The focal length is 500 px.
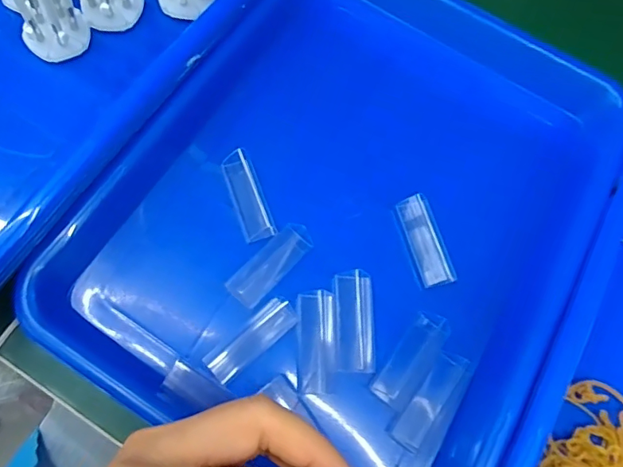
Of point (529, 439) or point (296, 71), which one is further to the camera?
point (296, 71)

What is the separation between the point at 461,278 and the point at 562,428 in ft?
0.297

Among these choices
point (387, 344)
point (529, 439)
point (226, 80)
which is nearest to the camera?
point (529, 439)

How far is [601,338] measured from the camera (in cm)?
31.0

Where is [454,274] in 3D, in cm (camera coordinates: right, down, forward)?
(8.3, 2.4, 30.6)

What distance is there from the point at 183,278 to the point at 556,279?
208mm

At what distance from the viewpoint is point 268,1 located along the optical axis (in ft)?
1.075

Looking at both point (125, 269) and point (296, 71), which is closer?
point (125, 269)

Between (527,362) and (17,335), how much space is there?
0.267 m

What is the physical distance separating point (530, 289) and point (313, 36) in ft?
0.708

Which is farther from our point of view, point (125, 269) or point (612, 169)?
point (612, 169)

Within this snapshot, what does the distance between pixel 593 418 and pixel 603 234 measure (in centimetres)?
10.0

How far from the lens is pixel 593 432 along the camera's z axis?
0.920 ft

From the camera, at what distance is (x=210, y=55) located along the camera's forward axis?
0.989ft

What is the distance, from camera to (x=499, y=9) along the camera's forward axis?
143.5 cm

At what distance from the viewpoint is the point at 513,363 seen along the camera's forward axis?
27.1 centimetres

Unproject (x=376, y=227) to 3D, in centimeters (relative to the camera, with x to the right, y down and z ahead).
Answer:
(3.9, -0.4, 31.8)

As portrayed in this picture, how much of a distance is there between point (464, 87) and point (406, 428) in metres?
0.232

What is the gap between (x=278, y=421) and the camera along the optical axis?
0.601ft

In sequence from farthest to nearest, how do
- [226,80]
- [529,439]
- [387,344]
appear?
1. [226,80]
2. [387,344]
3. [529,439]

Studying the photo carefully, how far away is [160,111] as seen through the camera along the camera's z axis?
282mm

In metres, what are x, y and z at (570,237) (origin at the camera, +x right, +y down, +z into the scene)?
(0.147, 0.002, 0.305)

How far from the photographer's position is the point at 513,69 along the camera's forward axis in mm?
355
